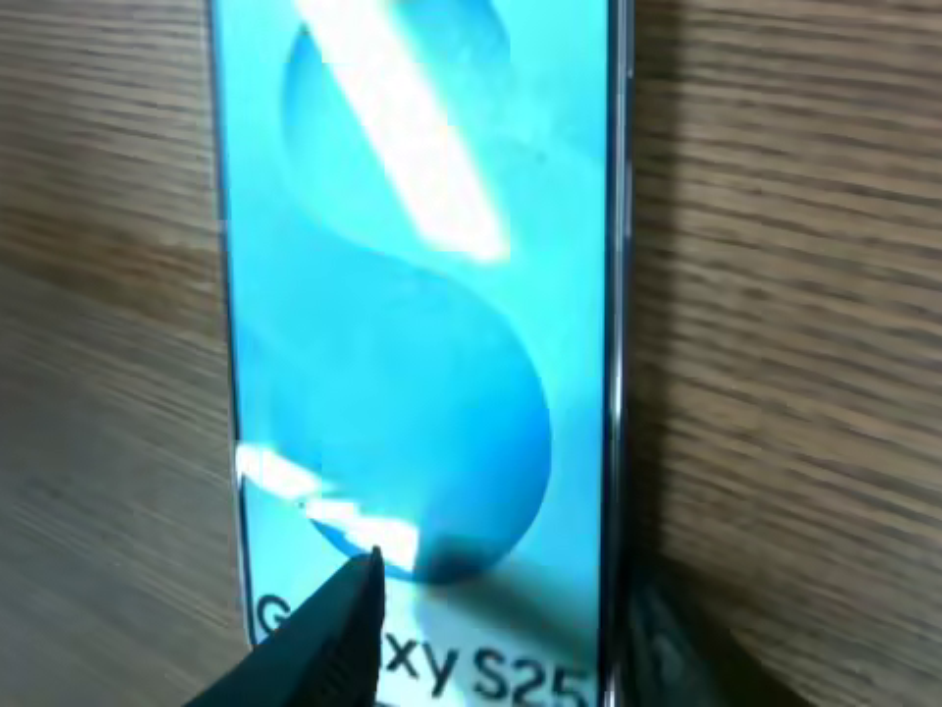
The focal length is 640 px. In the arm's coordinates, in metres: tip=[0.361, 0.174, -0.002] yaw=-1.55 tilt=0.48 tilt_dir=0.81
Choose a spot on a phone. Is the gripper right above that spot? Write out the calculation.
Phone: at (424, 175)
Where the gripper would land: (503, 585)
Gap right in the image ≈ -0.012 m
Gap up in the image ≈ 0.059 m
Image right, in the arm's axes = (cos(yaw), sin(yaw)) = (cos(-1.55), sin(-1.55)) = (0.021, -1.000)
Image up, in the arm's axes = (-sin(yaw), cos(yaw)) = (1.000, 0.021)
Move = gap right * image right + gap up * image up = -0.012 * (0.021, -1.000) + 0.059 * (1.000, 0.021) = (0.059, 0.013) m
New position = tip + move = (0.361, 0.174) + (0.059, 0.013) = (0.420, 0.187) m
Distance to move = sqrt(0.059^2 + 0.013^2) = 0.060 m
Lined up (within 0.02 m)? 0.060 >= 0.02, so no
